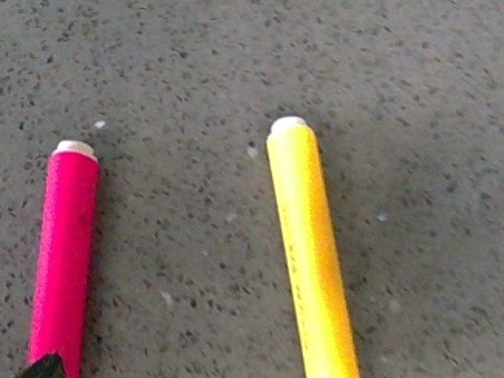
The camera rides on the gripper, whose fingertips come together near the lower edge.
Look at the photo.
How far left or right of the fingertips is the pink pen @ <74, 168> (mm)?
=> Left: 66 millimeters.
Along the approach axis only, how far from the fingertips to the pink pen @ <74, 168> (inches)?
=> 4.1 inches.
